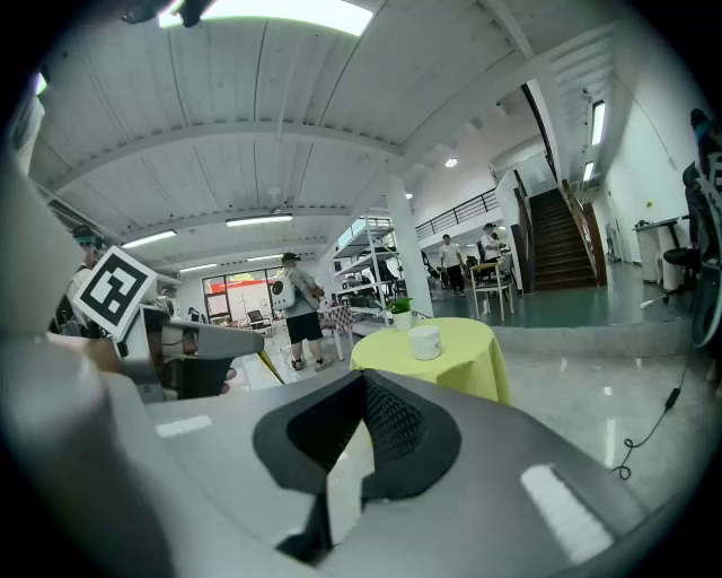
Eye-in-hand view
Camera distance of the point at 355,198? 327.6 centimetres
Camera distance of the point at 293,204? 302.2 centimetres
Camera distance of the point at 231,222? 239.6 centimetres
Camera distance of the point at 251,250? 434.2 centimetres
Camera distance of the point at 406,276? 240.6 centimetres
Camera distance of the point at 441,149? 478.4 centimetres
